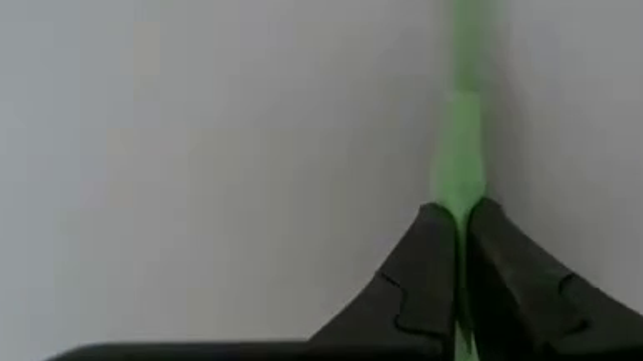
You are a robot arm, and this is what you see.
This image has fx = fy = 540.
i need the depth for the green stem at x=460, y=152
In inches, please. 4.2 in
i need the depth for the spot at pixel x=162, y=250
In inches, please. 5.4 in
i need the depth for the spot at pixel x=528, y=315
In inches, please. 2.4 in
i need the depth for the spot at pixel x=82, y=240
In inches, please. 5.7 in
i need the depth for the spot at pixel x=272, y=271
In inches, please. 5.0 in
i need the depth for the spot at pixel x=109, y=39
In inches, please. 5.2 in
